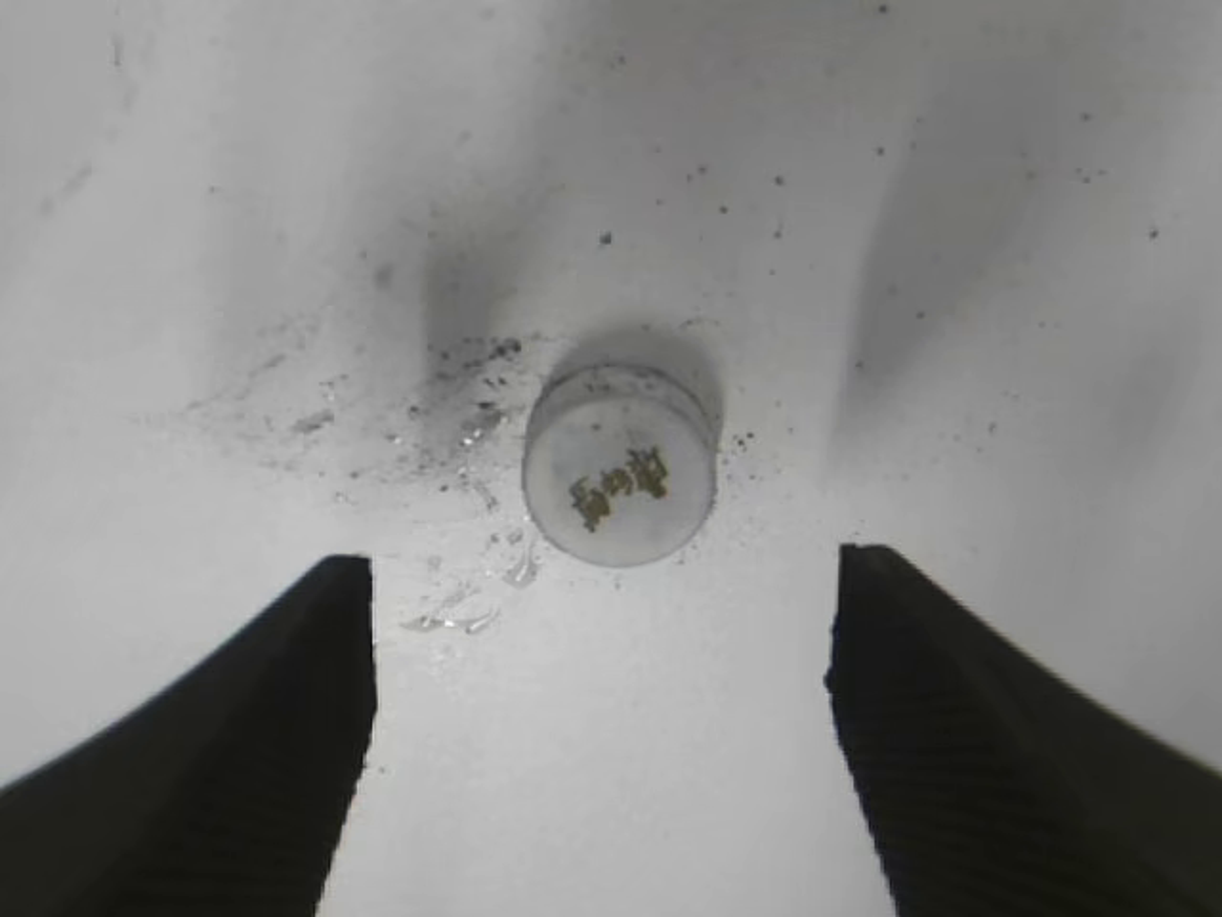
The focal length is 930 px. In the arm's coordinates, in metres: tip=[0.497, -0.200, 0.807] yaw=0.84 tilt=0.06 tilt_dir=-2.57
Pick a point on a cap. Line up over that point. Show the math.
Cap: pixel (621, 469)
Where the gripper would land: (613, 533)
Gap right in the picture ≈ 0.001 m
Gap up in the picture ≈ 0.011 m
Picture right, in the arm's axes = (cos(yaw), sin(yaw)) = (cos(0.84), sin(0.84)) = (0.667, 0.745)
Picture up, in the arm's axes = (-sin(yaw), cos(yaw)) = (-0.745, 0.667)
Move = gap right · picture right + gap up · picture up = 0.001 · (0.667, 0.745) + 0.011 · (-0.745, 0.667) = (-0.008, 0.008) m
New position = tip + move = (0.497, -0.200) + (-0.008, 0.008) = (0.489, -0.192) m
Distance to move = √((-0.008)² + 0.008²) = 0.011 m
Lined up to begin with (within 0.02 m)? 0.011 < 0.02, so yes
